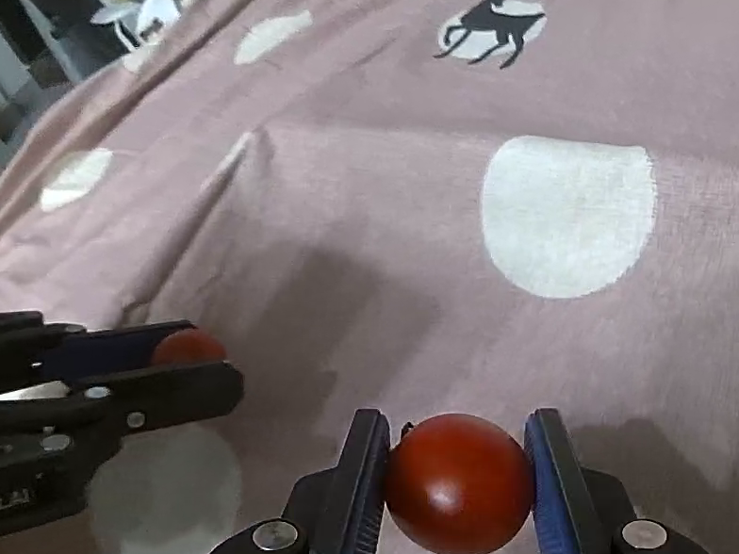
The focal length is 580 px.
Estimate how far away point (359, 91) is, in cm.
30.2
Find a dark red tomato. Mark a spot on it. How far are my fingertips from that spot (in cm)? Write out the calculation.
Where the fingertips would meet: at (460, 436), depth ≈ 12.9 cm
Dark red tomato: at (457, 476), depth ≈ 10.0 cm
Forward = object depth - fingertip depth = 10.0 - 12.9 = -2.9 cm
Right of the fingertips ≈ -0.1 cm
Down from the fingertips ≈ -0.1 cm
Distance = sqrt(forward^2 + right^2 + down^2) = sqrt((-2.9)^2 + (-0.1)^2 + (-0.1)^2) = 2.9 cm
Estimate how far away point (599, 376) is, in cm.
18.3
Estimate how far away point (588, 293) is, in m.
0.203
